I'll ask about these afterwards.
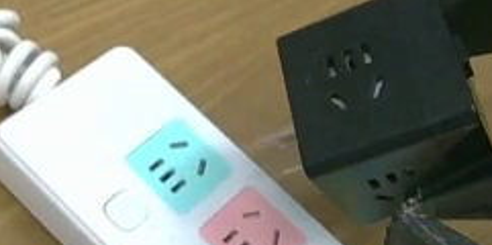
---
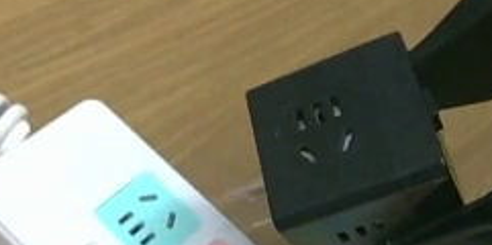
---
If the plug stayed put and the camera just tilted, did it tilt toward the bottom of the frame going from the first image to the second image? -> No
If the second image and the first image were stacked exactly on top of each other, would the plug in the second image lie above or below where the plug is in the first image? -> Below
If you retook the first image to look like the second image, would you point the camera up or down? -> Up
